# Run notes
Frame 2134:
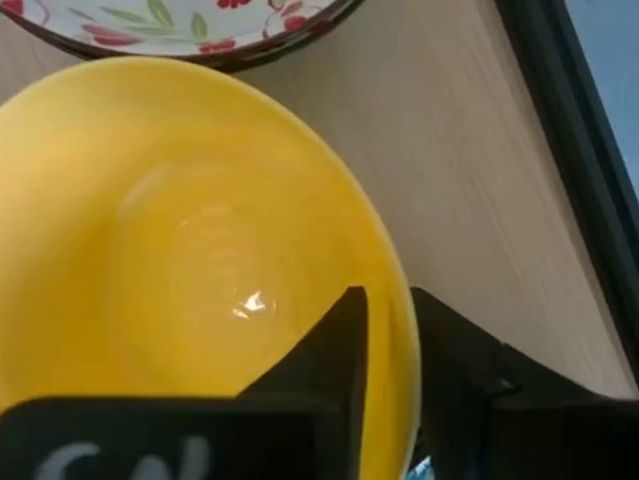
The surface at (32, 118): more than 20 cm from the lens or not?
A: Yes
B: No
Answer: B: No
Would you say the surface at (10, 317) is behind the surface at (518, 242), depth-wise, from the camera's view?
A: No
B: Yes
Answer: A: No
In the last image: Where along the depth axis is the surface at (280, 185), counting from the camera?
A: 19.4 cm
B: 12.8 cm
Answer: B: 12.8 cm
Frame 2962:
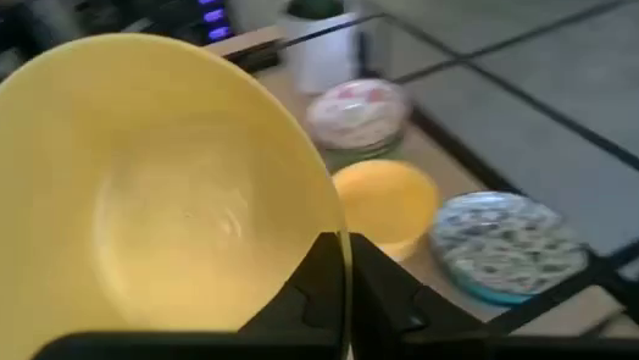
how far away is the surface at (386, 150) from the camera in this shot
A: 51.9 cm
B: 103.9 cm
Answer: A: 51.9 cm
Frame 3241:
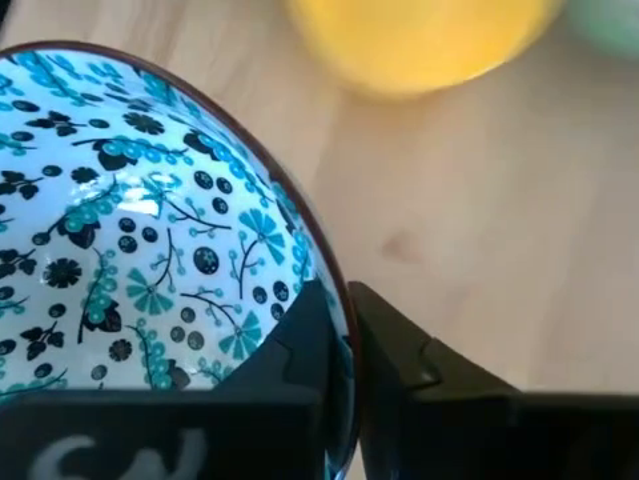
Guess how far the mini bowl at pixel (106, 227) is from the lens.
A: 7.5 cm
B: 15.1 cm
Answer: B: 15.1 cm
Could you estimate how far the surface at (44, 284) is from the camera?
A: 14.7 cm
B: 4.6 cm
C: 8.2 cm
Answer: A: 14.7 cm
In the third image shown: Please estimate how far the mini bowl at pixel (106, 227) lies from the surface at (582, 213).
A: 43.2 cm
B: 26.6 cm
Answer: B: 26.6 cm
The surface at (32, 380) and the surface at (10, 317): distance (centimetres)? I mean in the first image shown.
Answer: 1.8 cm
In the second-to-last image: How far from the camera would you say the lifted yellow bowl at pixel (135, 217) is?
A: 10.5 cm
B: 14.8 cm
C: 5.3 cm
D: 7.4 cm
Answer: B: 14.8 cm
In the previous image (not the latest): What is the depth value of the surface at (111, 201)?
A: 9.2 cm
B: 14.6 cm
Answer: B: 14.6 cm
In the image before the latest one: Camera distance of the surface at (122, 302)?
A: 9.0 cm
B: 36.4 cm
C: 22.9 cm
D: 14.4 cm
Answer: D: 14.4 cm
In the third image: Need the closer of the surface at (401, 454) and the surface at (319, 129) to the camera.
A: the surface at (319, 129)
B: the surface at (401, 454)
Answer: B: the surface at (401, 454)
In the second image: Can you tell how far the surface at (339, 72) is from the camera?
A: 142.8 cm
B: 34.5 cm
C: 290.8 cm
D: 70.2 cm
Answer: D: 70.2 cm
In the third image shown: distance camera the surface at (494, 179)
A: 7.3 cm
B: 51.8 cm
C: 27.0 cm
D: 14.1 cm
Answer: C: 27.0 cm
